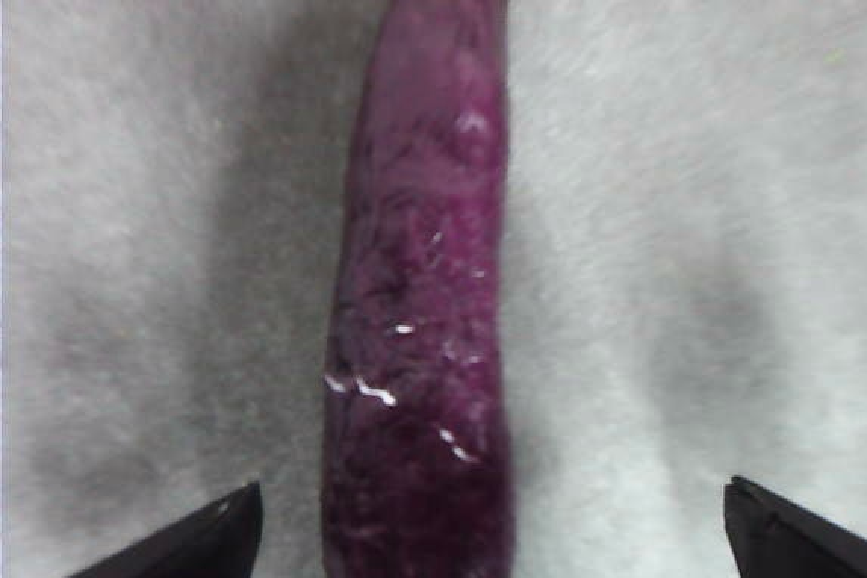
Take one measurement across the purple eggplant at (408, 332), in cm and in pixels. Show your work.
Real size ≈ 3.3 cm
Endpoints: (330, 332), (497, 332)
Apparent size = 497 - 330 = 167 px
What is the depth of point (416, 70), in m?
0.14
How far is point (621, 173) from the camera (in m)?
0.17
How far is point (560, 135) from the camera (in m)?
0.17
